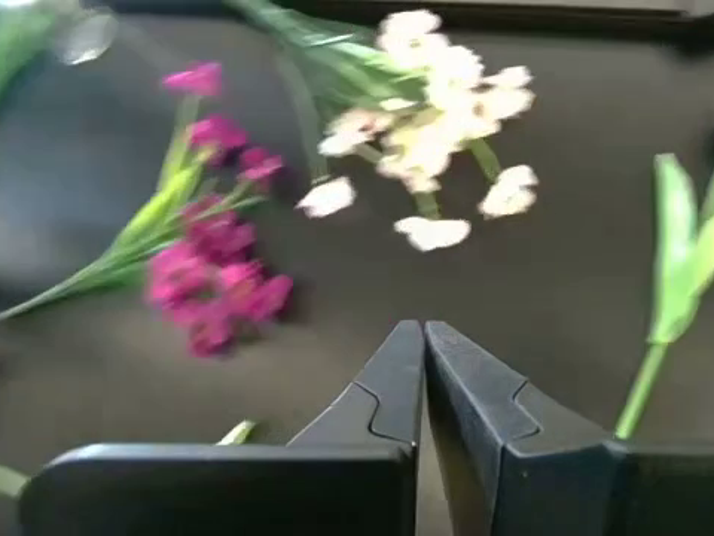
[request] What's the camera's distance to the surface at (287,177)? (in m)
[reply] around 0.349 meters
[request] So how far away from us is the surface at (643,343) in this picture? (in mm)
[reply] around 242 millimeters
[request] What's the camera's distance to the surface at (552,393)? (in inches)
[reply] around 10.1 inches
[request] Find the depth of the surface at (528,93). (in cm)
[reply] around 28.9 centimeters
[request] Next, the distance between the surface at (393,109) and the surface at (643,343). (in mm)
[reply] around 197 millimeters
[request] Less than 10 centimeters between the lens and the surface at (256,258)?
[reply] no
